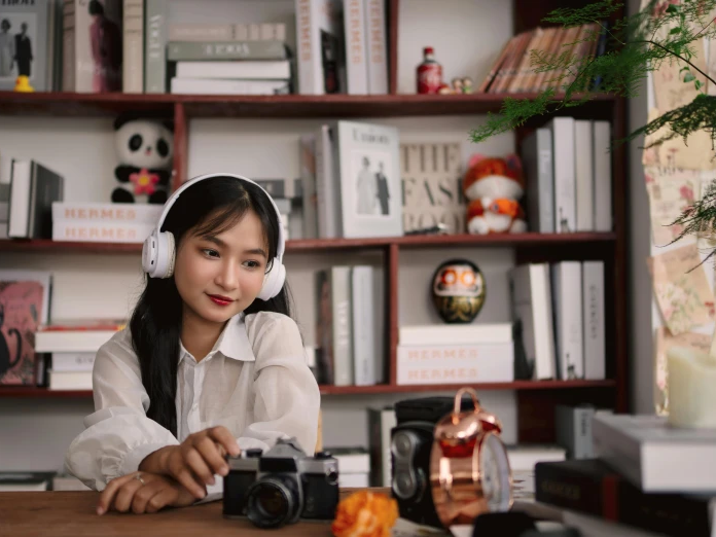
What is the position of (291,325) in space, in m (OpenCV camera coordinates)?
(-0.12, 0.10, 1.33)

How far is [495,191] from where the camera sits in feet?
7.07

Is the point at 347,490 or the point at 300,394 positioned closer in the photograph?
the point at 347,490

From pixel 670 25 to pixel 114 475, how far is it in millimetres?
1636

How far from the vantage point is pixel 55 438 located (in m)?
2.19

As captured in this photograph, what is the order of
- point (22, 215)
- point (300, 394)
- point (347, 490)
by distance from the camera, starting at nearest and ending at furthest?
point (347, 490), point (300, 394), point (22, 215)

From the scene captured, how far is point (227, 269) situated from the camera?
1.19 m

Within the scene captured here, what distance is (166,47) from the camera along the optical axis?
209 cm

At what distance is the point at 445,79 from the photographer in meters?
2.35

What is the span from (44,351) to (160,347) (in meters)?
0.89

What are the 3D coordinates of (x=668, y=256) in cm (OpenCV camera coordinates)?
(82, -3, 197)

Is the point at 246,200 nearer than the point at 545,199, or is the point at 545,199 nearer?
the point at 246,200

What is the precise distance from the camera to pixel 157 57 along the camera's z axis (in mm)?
2051

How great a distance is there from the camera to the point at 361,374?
6.81ft

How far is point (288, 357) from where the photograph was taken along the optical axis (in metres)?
1.24

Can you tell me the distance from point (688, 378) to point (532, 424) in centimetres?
167

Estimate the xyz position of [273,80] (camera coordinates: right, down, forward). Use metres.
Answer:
(-0.24, -0.53, 2.09)

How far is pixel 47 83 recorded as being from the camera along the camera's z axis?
212cm

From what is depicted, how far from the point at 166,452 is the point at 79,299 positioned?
57.2 inches

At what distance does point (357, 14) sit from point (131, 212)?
0.85 meters

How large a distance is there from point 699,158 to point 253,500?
1645 mm

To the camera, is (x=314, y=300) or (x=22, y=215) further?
(x=314, y=300)

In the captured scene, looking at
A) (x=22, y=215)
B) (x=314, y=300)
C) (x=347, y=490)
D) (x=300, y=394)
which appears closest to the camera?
(x=347, y=490)
